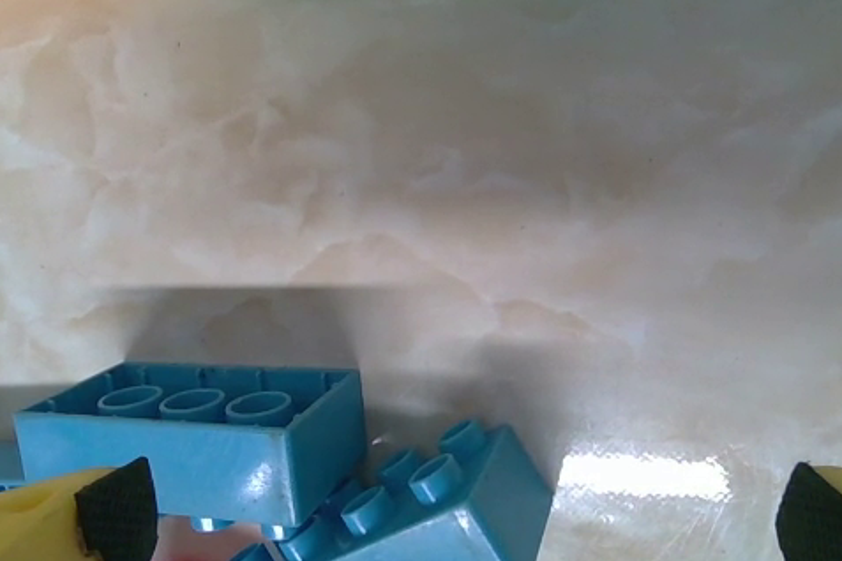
To reach the overturned blue brick at pixel column 196, row 441 starting at the studs-up blue brick at pixel column 390, row 547, which would be the wrong way to move in the image, left or right?
Right
If the studs-up blue brick at pixel column 390, row 547 and the overturned blue brick at pixel column 196, row 441 traded places, would the overturned blue brick at pixel column 196, row 441 then be on the left or right of the studs-up blue brick at pixel column 390, row 547 in the photo?
Right
If this image loads line by line from the bottom up, which of the studs-up blue brick at pixel column 390, row 547 or the overturned blue brick at pixel column 196, row 441 appears on screen first?
The studs-up blue brick
